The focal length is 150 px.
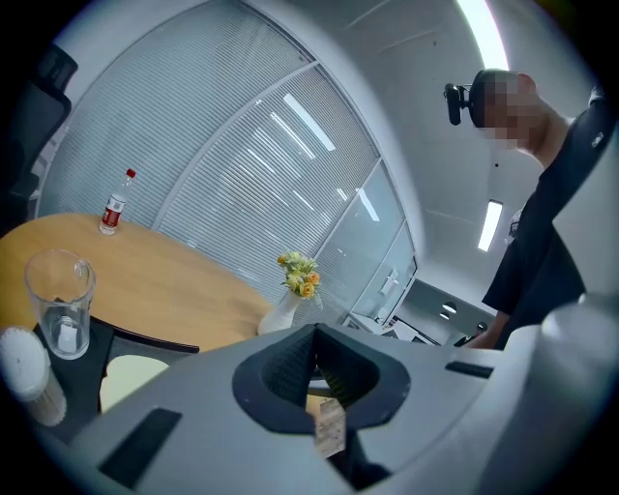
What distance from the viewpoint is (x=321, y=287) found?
1.45m

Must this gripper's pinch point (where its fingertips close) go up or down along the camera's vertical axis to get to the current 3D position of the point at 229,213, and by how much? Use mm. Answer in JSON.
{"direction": "up", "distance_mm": 271}

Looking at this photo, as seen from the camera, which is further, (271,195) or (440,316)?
(440,316)

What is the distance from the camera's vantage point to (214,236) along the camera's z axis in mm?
811

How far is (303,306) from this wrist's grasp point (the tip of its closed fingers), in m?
1.40

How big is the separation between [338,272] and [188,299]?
132.7 centimetres

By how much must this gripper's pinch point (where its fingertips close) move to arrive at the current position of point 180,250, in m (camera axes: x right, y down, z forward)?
(-0.668, -0.040, 0.483)

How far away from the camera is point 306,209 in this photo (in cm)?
108.9

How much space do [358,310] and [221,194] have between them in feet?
7.15

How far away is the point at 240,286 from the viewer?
716 millimetres

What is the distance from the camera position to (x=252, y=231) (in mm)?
936

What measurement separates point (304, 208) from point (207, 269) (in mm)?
761

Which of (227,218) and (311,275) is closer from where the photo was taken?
(311,275)

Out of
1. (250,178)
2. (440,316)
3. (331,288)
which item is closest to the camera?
(250,178)

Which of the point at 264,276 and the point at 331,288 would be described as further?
the point at 331,288

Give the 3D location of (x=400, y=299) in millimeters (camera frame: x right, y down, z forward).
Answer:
(2159, 1231, 3088)

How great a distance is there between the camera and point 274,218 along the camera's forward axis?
3.233 feet

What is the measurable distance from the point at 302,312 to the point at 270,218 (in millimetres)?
997

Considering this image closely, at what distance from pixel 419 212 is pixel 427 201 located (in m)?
0.32

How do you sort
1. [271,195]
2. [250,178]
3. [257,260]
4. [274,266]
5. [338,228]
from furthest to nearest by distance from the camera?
[338,228] → [274,266] → [257,260] → [271,195] → [250,178]

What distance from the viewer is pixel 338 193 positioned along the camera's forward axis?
3.948 feet

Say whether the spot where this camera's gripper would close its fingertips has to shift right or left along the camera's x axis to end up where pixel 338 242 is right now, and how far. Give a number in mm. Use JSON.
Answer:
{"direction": "right", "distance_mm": 259}

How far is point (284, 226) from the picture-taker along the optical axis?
1047 mm

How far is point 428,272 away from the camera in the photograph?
3.06 meters

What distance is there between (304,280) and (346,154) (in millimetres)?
1205

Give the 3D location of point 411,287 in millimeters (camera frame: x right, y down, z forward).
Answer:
(2632, 1037, 3323)

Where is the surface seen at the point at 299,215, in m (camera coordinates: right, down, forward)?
(-0.088, -0.249, 1.077)
